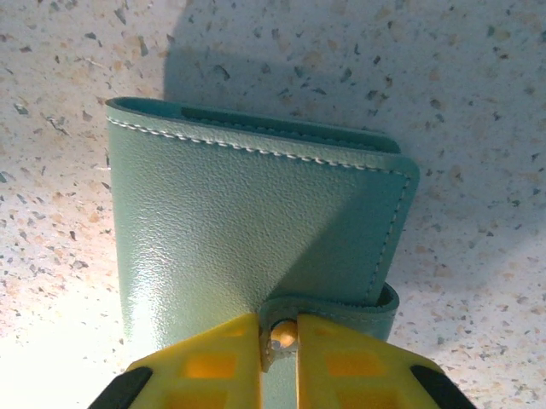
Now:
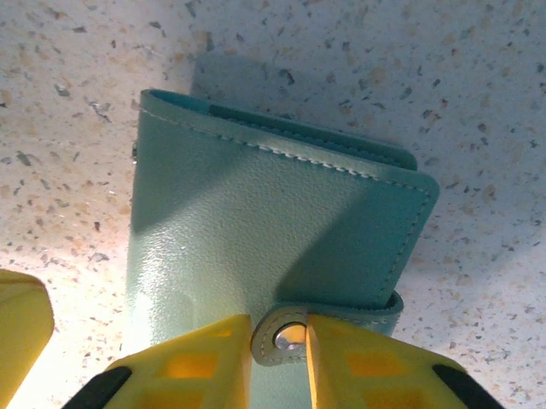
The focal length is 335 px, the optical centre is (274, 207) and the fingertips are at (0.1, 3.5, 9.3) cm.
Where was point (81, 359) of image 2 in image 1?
[80, 362]
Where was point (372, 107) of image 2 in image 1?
[313, 94]
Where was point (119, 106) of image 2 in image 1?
[72, 118]
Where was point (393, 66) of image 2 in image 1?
[327, 47]
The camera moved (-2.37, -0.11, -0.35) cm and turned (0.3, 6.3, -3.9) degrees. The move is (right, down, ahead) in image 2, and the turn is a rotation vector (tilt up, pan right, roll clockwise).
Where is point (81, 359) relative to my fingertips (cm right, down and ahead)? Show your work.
Same point in image 1: (80, 362)
Lens distortion: small
Corrected for the turn = (80, 362) rotated by (-0.3, -6.3, 3.9) degrees = (15, 360)
Parallax in x = 15 - 81 = -66 px
Pixels from centre = 15 - 274 = -259 px
Depth = (focal length · move right - pixels from centre · move ahead) / parallax = (335 · (-2.37) - (-259) · (-0.35)) / (-66) = (-793.95 - 90.65) / (-66) = -884.6 / (-66) = 13.4 cm
Right of the camera = (x - centre x) · depth / focal length = (81 - 274) · 13.4 / 335 = -7.7 cm
Down from the camera = (y - centre y) · depth / focal length = (359 - 207) · 13.4 / 335 = 6.1 cm
Offset = (right, down, depth) - fingertips = (-7.7, 6.1, 13.4) - (0.1, 3.5, 9.3) = (-7.8, 2.6, 4.1) cm
If I closed now, would that point be between the fingertips? no
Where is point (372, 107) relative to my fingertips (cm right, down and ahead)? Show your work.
Same point in image 1: (313, 94)
Lens distortion: small
Corrected for the turn = (313, 94) rotated by (-0.3, -6.3, 3.9) degrees = (283, 98)
Parallax in x = 283 - 372 = -89 px
Pixels from centre = 283 - 274 = 9 px
Depth = (focal length · move right - pixels from centre · move ahead) / parallax = (335 · (-2.37) - 9 · (-0.35)) / (-89) = (-793.95 - (-3.15)) / (-89) = -790.8 / (-89) = 8.9 cm
Right of the camera = (x - centre x) · depth / focal length = (372 - 274) · 8.9 / 335 = 2.6 cm
Down from the camera = (y - centre y) · depth / focal length = (107 - 207) · 8.9 / 335 = -2.7 cm
Offset = (right, down, depth) - fingertips = (2.6, -2.7, 8.9) - (0.1, 3.5, 9.3) = (2.5, -6.2, -0.4) cm
If I closed now, would that point be between the fingertips? no
